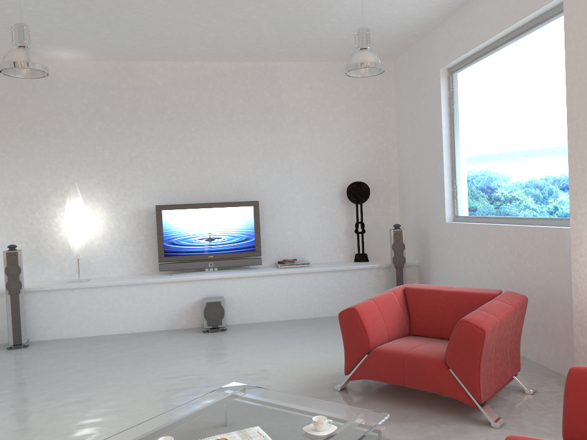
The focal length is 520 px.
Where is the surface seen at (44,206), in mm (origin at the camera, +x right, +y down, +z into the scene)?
(-3252, -181, 6847)

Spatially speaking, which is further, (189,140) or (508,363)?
(189,140)

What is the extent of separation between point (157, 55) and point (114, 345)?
3651mm

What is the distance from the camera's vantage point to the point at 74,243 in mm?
6548

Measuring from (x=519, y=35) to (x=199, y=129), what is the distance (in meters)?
4.14

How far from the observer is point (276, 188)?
735cm

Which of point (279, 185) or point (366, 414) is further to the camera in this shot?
point (279, 185)

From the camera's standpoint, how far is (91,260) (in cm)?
696

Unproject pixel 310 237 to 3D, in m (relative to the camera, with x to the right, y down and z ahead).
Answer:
(0.24, 0.26, 7.44)

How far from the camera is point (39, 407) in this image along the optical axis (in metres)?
4.06

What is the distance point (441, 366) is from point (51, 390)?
10.6 ft

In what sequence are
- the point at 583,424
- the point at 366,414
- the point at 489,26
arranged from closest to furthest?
the point at 583,424 < the point at 366,414 < the point at 489,26

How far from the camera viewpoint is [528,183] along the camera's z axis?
479cm

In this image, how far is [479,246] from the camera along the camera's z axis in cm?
544

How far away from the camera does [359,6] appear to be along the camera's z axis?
5415 millimetres

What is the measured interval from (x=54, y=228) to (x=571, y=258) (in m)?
6.01

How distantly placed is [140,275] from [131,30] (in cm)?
308

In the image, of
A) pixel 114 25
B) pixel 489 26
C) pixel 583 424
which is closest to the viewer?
pixel 583 424

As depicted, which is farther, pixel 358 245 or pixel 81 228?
pixel 358 245

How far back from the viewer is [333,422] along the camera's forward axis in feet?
9.27

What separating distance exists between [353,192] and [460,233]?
1.89 m

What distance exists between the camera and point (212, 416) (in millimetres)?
2987

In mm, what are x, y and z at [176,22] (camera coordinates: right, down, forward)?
(-1255, -2120, 5633)
